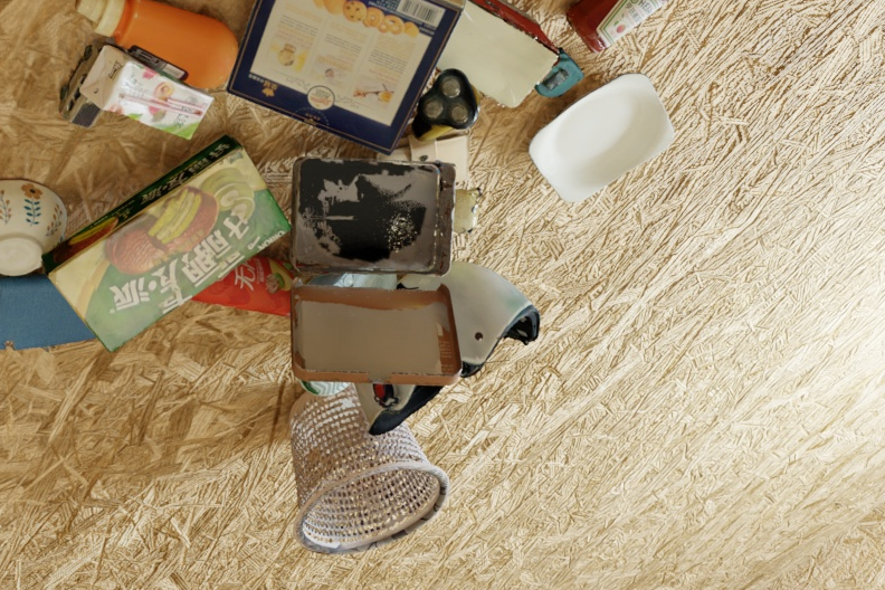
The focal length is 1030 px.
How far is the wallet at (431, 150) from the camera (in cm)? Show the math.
Endpoints: (379, 153), (469, 183)
Actual size ≈ 11.1 cm
Size in pixels = √((469 − 379)² + (183 − 153)²) = 95 px
Depth = focal length × actual size ÷ size in pixels = 1030 × 11.1 ÷ 95 = 120.3 cm
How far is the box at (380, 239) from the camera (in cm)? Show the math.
Endpoints: (376, 160), (376, 383)
Actual size ≈ 24.3 cm
Size in pixels = 383 − 160 = 223 px
Depth = focal length × actual size ÷ size in pixels = 1030 × 24.3 ÷ 223 = 112.2 cm
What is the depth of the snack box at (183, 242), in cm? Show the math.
Endpoints: (69, 305), (261, 176)
Actual size ≈ 24.4 cm
Size in pixels = √((261 − 69)² + (305 − 176)²) = 231 px
Depth = focal length × actual size ÷ size in pixels = 1030 × 24.4 ÷ 231 = 108.8 cm
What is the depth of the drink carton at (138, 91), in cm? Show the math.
Endpoints: (90, 69), (199, 123)
Actual size ≈ 11.7 cm
Size in pixels = √((199 − 90)² + (123 − 69)²) = 122 px
Depth = focal length × actual size ÷ size in pixels = 1030 × 11.7 ÷ 122 = 98.8 cm
